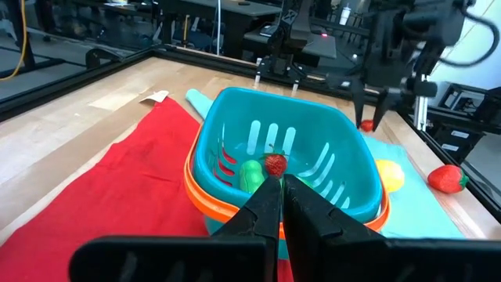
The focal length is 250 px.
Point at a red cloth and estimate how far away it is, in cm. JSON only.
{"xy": [126, 199], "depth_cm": 25.9}
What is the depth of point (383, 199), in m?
0.202
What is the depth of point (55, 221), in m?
0.221
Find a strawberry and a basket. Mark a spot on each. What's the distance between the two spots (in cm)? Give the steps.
Strawberry: pixel (448, 179), depth ≈ 38.1 cm
Basket: pixel (256, 118), depth ≈ 36.9 cm
Difference across the image ≈ 30.5 cm
Depth difference = 38.1 − 36.9 = 1.2 cm
Distance = √(difference across the image² + depth difference²) = √(30.5² + 1.2²) = 30.5 cm
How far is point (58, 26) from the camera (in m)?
3.322
